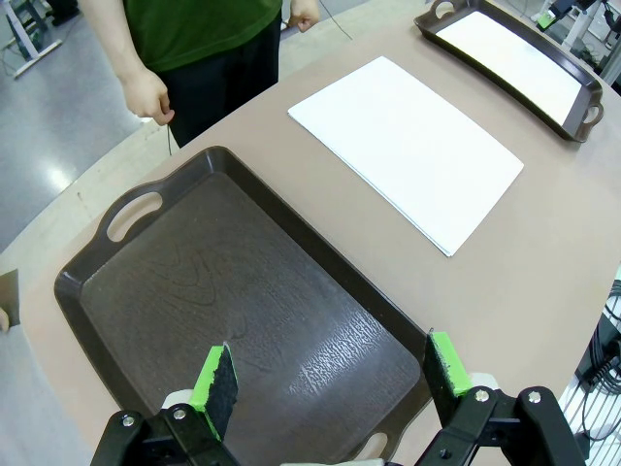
> Report the point-to-point distance between point (451, 431) and point (167, 250). In centimeters, please.
37.6 centimetres
> Range to point (248, 319) in centimeters?
36.2 centimetres
> What's the extra depth of point (205, 212) beyond point (185, 382) in centimeters?
8.0 centimetres
> camera distance: point (92, 85) less than point (167, 250)?
no
> Need the closer of point (16, 316) and point (451, 431) to the camera.
point (451, 431)
